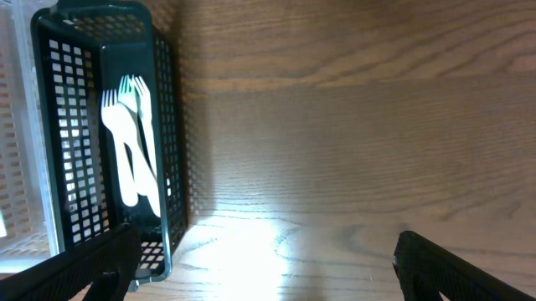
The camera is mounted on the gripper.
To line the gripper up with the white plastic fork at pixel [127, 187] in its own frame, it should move 19 cm to the left and 13 cm down.
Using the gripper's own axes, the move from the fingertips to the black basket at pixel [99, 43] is 21 cm to the left, 5 cm up and 29 cm forward.
